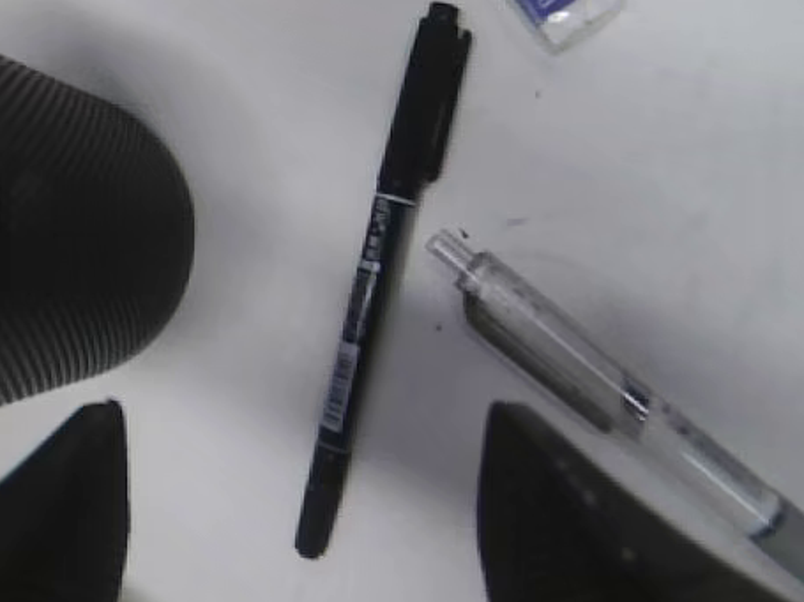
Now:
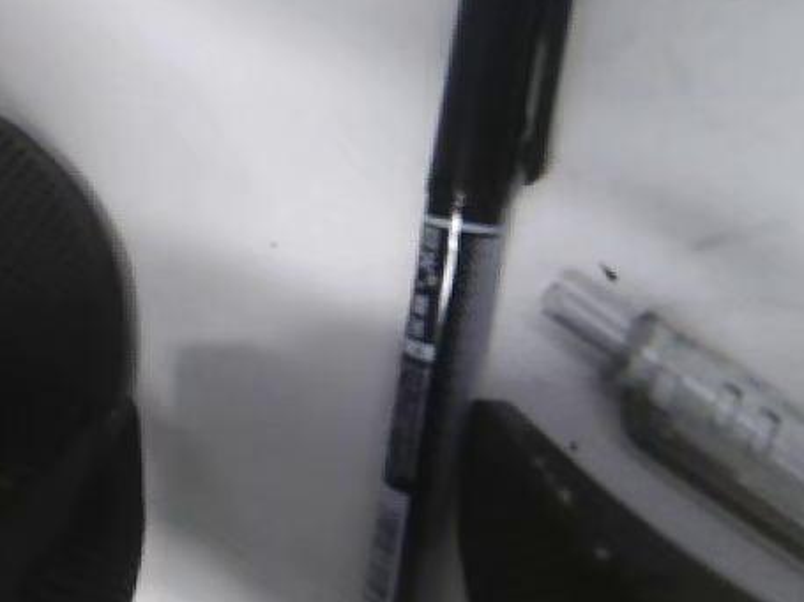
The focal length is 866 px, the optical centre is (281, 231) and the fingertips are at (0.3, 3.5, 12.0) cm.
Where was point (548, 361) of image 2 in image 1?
[430, 277]
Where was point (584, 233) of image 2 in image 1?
[454, 211]
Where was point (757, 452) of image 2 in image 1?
[526, 324]
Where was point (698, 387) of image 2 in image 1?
[501, 291]
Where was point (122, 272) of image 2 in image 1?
[193, 207]
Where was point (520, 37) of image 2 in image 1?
[432, 104]
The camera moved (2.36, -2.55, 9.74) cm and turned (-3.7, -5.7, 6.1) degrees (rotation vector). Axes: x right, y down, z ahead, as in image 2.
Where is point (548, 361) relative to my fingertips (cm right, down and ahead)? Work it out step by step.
Match in image 1: (430, 277)
Lens distortion: small
With the camera's turn undone = (430, 277) rotated by (3.7, 5.7, -6.1) degrees = (521, 200)
Shift in y = 200 - 361 = -161 px
Pixels from centre = 200 - 231 = -31 px
Depth = (focal length * move down - pixels from centre * move ahead) / shift = (866 * (-2.55) - (-31) * 9.74) / (-161) = (-2208.3 - (-301.94)) / (-161) = -1906.36 / (-161) = 11.8 cm
Right of the camera = (x - centre x) * depth / focal length = (548 - 281) * 11.8 / 866 = 3.6 cm
Down from the camera = (y - centre y) * depth / focal length = (361 - 231) * 11.8 / 866 = 1.8 cm
Offset = (right, down, depth) - fingertips = (3.6, 1.8, 11.8) - (0.3, 3.5, 12.0) = (3.3, -1.7, -0.2) cm
Between the fingers? maybe
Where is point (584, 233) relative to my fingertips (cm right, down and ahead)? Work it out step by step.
Match in image 1: (454, 211)
Lens distortion: small
With the camera's turn undone = (454, 211) rotated by (3.7, 5.7, -6.1) degrees = (540, 130)
Shift in y = 130 - 233 = -103 px
Pixels from centre = 130 - 231 = -101 px
Depth = (focal length * move down - pixels from centre * move ahead) / shift = (866 * (-2.55) - (-101) * 9.74) / (-103) = (-2208.3 - (-983.74)) / (-103) = -1224.56 / (-103) = 11.9 cm
Right of the camera = (x - centre x) * depth / focal length = (584 - 281) * 11.9 / 866 = 4.2 cm
Down from the camera = (y - centre y) * depth / focal length = (233 - 231) * 11.9 / 866 = 0.0 cm
Offset = (right, down, depth) - fingertips = (4.2, 0.0, 11.9) - (0.3, 3.5, 12.0) = (3.9, -3.5, -0.1) cm
Between the fingers? no
